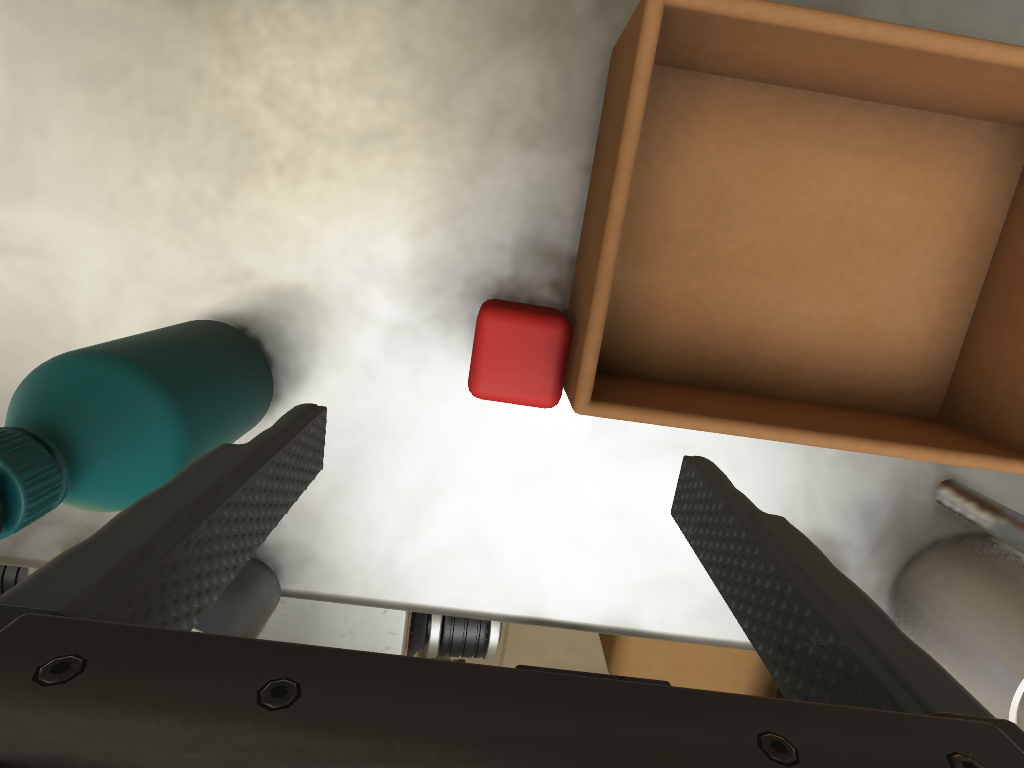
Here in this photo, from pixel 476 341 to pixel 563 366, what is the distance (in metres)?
0.05

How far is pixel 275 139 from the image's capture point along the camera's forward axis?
0.998 ft

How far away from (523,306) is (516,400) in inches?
2.01

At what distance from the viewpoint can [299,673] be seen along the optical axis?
6.7cm

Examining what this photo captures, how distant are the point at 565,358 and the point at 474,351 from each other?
47mm

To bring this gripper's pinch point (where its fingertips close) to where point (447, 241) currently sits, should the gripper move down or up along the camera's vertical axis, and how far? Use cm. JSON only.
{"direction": "up", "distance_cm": 10.9}

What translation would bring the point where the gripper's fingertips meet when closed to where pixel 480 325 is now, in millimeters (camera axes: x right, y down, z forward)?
(-13, -58, 77)

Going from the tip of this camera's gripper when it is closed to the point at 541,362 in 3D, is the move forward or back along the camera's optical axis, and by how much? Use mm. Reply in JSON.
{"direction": "forward", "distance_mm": 79}

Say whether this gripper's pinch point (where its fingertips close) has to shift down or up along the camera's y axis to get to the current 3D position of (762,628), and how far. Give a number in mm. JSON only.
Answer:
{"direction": "down", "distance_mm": 31}

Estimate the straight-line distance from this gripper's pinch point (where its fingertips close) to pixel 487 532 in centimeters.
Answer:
17.1

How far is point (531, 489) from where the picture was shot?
0.36 metres

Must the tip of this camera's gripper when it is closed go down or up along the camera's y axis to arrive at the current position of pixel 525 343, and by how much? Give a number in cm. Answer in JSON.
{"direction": "up", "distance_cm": 4.9}

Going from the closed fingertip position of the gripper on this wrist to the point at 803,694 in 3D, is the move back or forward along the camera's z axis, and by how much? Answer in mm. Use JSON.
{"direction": "back", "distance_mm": 87}

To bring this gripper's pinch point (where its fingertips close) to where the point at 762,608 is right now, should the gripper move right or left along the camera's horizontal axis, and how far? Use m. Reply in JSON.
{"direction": "right", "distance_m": 0.065}

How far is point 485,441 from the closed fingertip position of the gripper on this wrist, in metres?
0.14

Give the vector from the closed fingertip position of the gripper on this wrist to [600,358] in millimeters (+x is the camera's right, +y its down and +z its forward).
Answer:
(55, -43, 122)

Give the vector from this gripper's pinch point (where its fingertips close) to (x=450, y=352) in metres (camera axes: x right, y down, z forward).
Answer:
(-0.033, -0.047, 0.128)

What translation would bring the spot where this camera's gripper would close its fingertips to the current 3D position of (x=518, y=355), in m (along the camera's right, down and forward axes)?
(0.006, -0.043, 0.078)

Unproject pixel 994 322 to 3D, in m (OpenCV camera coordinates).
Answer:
(0.266, -0.034, 0.312)

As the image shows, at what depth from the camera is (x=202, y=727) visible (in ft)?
0.19
